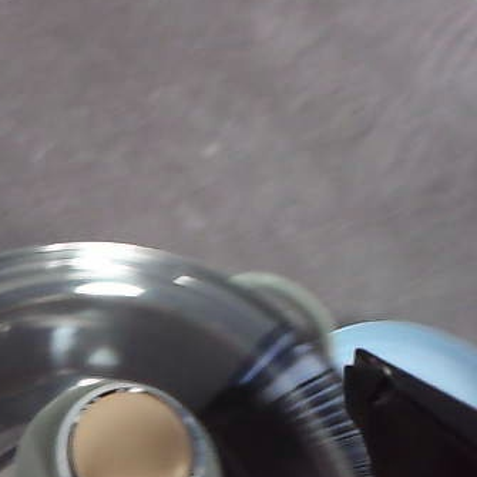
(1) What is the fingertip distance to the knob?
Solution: About 8.1 cm
